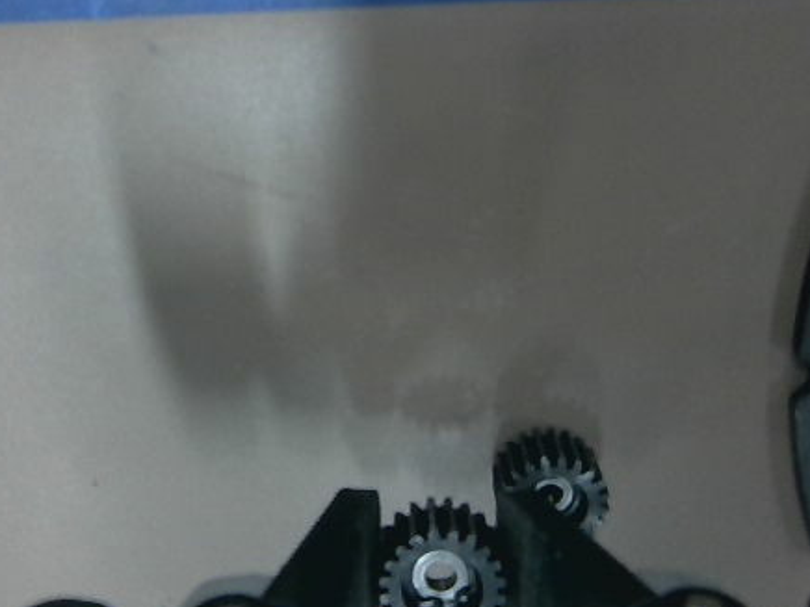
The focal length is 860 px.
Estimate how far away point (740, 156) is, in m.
0.154
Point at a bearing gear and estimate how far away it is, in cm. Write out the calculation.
Pixel: (552, 461)
Edge pixels: (506, 445), (608, 497)
Size in the image = sqrt((608 - 506)^2 + (497 - 445)^2) = 114 px
Real size: about 2.2 cm
Depth = focal length * real size / size in the image = 860 * 2.2 / 114 = 16.6 cm
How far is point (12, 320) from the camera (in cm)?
16.6
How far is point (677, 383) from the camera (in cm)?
16.9
